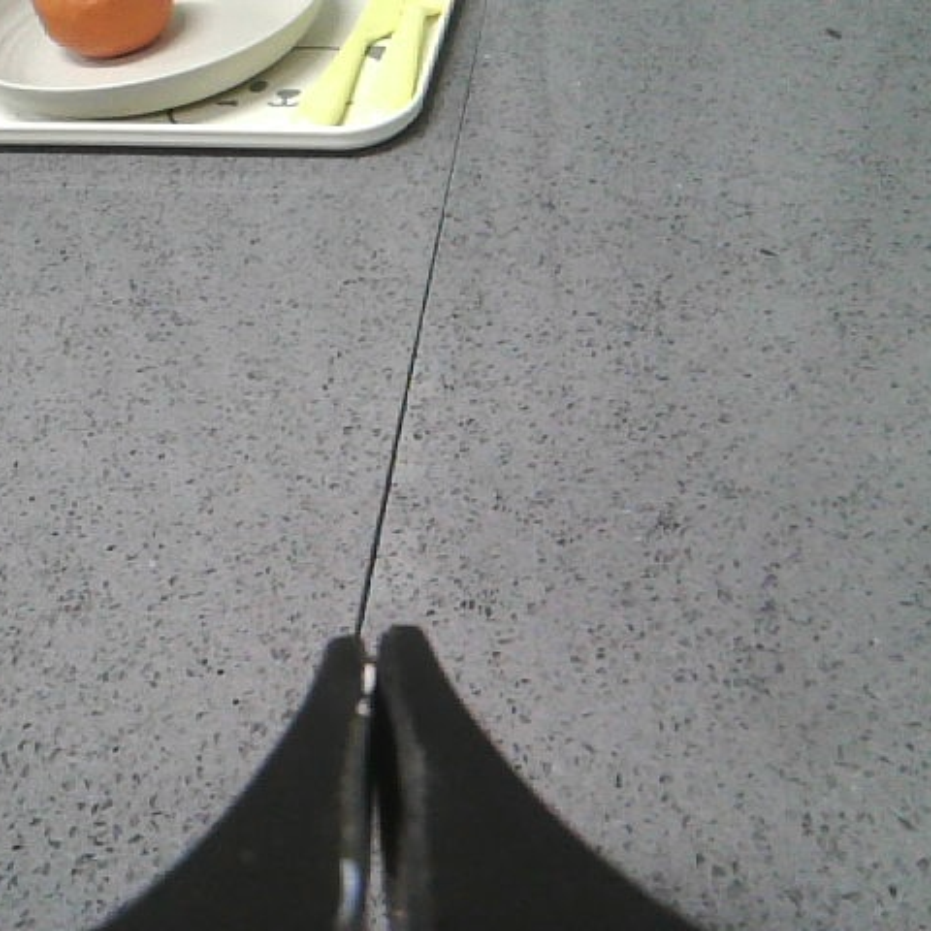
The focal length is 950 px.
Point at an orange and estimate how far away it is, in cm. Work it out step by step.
Position in the image: (86, 30)
Edges: (45, 29), (163, 29)
Size in the image = 163 − 45 = 118 px
Actual size ≈ 5.9 cm
Depth = focal length × actual size / size in the image = 950 × 5.9 / 118 = 47.5 cm
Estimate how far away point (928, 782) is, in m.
0.227
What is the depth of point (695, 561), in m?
0.274
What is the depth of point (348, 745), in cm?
8.6
